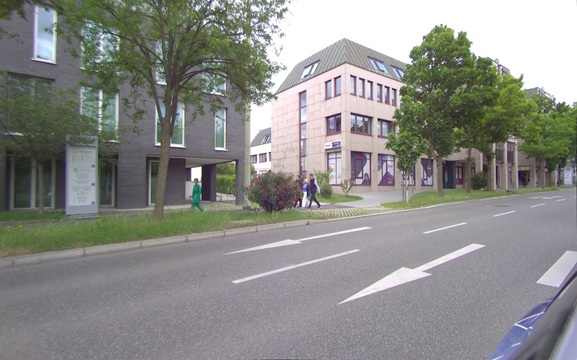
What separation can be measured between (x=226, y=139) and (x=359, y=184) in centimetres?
1350

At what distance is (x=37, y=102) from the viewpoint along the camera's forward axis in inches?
458

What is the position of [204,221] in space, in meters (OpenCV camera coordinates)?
(-2.19, 1.19, 8.20)

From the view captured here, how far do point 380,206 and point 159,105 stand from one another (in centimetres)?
1182

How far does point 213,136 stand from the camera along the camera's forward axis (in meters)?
18.8

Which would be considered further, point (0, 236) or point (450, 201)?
point (450, 201)

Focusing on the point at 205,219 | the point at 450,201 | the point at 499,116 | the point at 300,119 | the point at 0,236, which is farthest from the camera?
the point at 300,119

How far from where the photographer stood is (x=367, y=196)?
22055mm

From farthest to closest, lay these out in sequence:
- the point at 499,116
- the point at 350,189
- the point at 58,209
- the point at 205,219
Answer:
the point at 499,116 → the point at 350,189 → the point at 58,209 → the point at 205,219

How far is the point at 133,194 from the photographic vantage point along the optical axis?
16115 mm

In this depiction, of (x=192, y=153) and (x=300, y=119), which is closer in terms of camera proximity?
(x=192, y=153)

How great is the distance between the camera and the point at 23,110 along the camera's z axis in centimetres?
1052

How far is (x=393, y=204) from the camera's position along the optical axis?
16.0 meters

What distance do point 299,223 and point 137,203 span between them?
36.0ft

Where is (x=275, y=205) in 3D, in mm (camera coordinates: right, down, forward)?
(-345, 985, 10761)

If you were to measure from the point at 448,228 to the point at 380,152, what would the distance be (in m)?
21.2

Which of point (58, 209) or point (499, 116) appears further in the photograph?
point (499, 116)

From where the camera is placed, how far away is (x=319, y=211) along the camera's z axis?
12.5 meters

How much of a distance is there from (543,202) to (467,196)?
3.82 m

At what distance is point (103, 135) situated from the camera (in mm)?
13012

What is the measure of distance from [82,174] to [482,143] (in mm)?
29315

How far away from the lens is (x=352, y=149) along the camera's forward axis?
1047 inches

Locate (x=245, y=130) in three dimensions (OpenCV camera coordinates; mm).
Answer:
(-1928, -2180, 14792)
